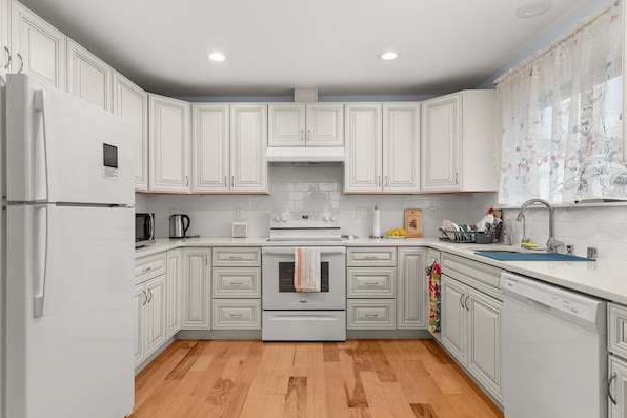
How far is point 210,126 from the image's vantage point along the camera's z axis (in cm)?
356

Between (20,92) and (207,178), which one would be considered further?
(207,178)

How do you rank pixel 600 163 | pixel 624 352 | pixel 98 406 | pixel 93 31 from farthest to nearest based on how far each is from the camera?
1. pixel 93 31
2. pixel 600 163
3. pixel 98 406
4. pixel 624 352

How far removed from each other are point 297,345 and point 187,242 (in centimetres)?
141

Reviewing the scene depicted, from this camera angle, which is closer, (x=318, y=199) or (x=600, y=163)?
(x=600, y=163)

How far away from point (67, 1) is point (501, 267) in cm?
303

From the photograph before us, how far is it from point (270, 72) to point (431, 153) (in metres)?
1.78

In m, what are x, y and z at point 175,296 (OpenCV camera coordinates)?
(-1.26, 0.79, 3.11)

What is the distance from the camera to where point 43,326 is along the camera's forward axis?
4.49 ft

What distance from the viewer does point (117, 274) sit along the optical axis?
1.82 metres

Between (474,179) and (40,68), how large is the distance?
11.2 ft

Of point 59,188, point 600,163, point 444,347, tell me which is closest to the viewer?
point 59,188

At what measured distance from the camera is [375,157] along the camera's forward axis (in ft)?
11.8

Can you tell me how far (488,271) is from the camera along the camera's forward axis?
2.13 m

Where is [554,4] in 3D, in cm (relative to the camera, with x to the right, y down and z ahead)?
(152, -129, 218)

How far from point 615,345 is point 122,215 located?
225cm

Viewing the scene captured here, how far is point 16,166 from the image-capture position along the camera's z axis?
4.29 feet

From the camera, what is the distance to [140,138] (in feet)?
10.1

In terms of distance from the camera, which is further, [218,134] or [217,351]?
[218,134]

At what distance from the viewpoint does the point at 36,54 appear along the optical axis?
1.92m

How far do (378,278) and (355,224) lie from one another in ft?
2.58

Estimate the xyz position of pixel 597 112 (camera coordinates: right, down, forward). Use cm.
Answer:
(165, -56, 202)

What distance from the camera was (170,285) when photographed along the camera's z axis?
9.92 ft
